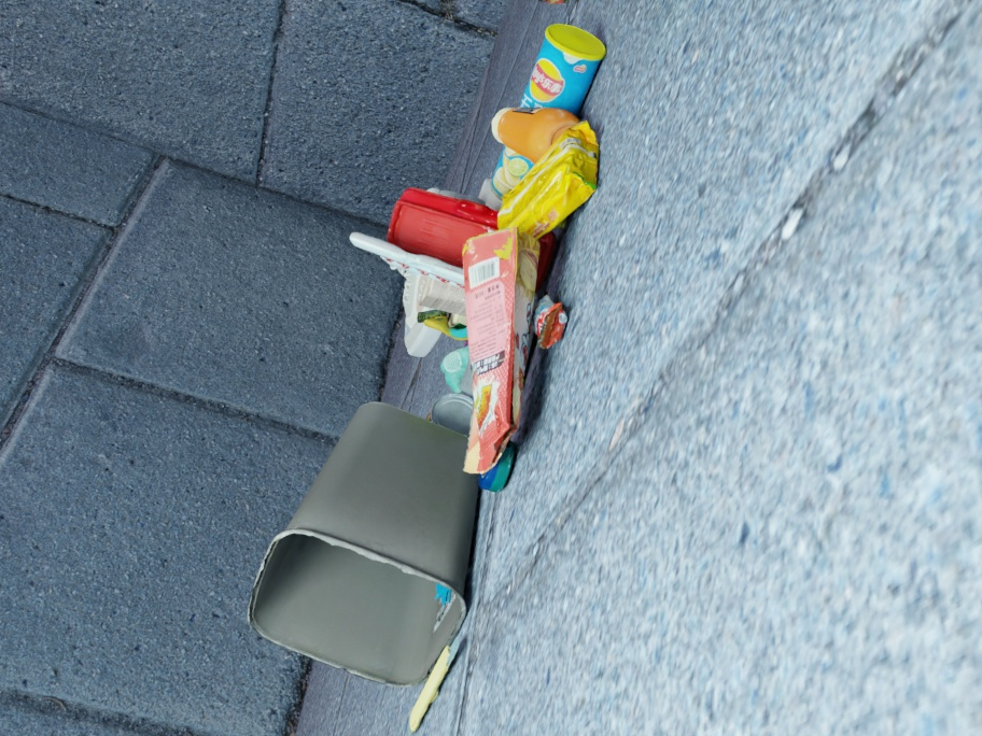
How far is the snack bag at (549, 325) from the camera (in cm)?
90.5
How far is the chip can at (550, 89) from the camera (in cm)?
116.0
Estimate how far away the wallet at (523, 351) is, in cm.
105.2
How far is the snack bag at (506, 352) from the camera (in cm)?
89.3
